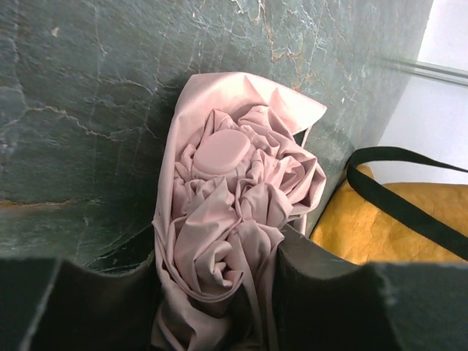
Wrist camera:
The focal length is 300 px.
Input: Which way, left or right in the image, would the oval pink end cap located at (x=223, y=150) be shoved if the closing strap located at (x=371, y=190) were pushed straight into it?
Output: Left.
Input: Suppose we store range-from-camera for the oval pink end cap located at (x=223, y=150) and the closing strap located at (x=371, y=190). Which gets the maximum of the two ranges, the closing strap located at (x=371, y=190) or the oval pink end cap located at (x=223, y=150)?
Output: The closing strap.
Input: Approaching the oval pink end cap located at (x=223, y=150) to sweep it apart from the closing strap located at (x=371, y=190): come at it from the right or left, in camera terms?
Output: Right.
